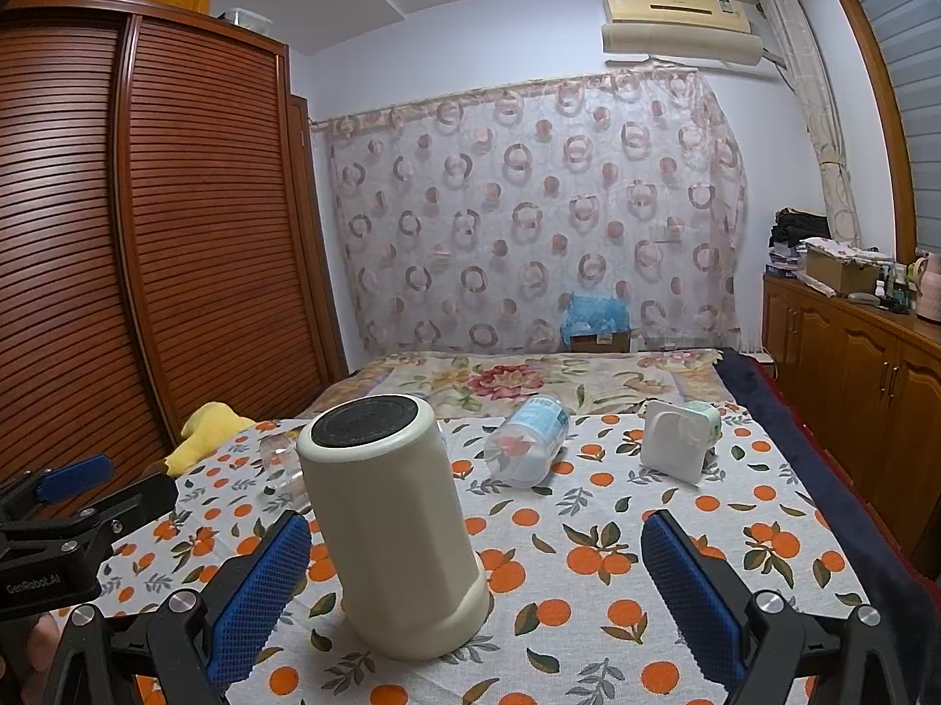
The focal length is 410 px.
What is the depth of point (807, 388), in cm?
138.7
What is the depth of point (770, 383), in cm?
105.1
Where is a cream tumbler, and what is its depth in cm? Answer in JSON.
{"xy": [376, 468], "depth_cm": 16.3}
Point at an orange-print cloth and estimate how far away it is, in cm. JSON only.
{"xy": [579, 702], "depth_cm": 16.1}
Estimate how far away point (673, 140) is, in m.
1.613
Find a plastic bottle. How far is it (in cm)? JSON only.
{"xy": [520, 450], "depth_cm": 33.5}
